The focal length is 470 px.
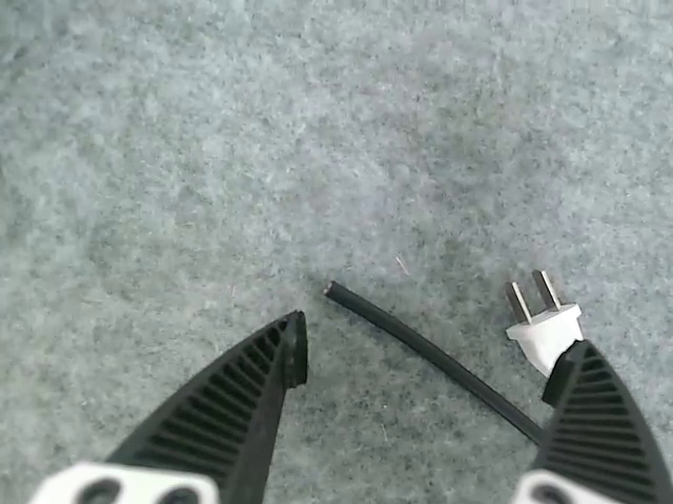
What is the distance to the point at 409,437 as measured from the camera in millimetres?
153

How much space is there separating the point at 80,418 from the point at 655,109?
241mm

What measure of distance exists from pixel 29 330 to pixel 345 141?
0.371ft

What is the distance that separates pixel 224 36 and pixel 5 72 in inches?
2.71

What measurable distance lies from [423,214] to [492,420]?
0.074 metres

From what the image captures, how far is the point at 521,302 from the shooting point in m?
0.164

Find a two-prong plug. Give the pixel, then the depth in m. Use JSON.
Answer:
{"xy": [545, 327], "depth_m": 0.158}

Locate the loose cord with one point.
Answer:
(421,351)

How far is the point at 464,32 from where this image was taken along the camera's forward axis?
185mm

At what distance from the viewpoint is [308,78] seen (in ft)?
0.550

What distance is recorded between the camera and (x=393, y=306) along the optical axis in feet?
0.524

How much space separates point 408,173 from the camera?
0.169m

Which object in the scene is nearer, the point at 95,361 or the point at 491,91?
the point at 95,361

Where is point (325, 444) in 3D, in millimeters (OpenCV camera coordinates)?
(-6, 60, 147)

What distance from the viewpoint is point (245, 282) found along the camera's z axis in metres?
0.150

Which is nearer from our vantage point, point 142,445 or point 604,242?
point 142,445

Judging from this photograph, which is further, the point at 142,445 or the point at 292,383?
the point at 292,383

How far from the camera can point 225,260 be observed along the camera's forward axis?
150mm

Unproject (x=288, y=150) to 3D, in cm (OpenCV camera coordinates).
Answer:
(-2.0, -3.5, 16.1)
